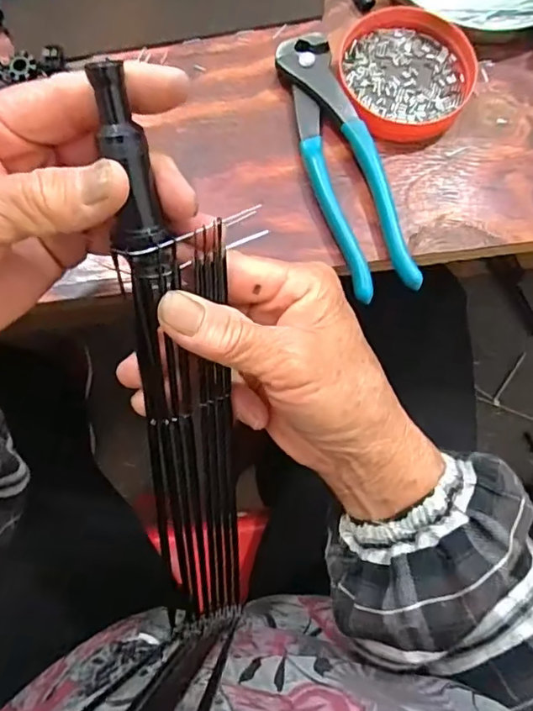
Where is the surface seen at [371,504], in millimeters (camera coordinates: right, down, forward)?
(49, 69, 252)

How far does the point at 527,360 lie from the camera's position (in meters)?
1.15

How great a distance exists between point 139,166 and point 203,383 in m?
0.10

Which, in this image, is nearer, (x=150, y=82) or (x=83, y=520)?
(x=150, y=82)

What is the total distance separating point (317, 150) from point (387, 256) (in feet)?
0.25

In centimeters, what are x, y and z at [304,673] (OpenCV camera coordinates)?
(1.8, 14.9, 25.4)

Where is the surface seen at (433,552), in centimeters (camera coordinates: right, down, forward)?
(7.1, 8.4, 23.2)

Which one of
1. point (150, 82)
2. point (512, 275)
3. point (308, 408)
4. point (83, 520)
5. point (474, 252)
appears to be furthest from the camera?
point (512, 275)

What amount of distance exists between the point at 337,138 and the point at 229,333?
0.566ft

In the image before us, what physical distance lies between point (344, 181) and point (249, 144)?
0.202 feet

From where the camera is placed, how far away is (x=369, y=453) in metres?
0.24

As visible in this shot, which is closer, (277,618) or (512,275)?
(277,618)

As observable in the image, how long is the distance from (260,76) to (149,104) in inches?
6.57

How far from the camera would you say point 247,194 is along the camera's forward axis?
317mm

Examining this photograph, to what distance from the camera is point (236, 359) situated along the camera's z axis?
21.9cm

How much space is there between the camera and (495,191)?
324 mm

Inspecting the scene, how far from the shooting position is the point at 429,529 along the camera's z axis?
0.781ft

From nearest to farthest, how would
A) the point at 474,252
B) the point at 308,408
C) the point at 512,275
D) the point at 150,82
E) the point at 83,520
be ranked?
the point at 150,82 < the point at 308,408 < the point at 474,252 < the point at 83,520 < the point at 512,275

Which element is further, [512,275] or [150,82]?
[512,275]

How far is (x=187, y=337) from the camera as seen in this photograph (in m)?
0.22

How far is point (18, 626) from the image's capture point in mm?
420

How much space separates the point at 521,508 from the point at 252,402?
129 millimetres

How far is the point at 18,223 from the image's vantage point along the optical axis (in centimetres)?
18.9
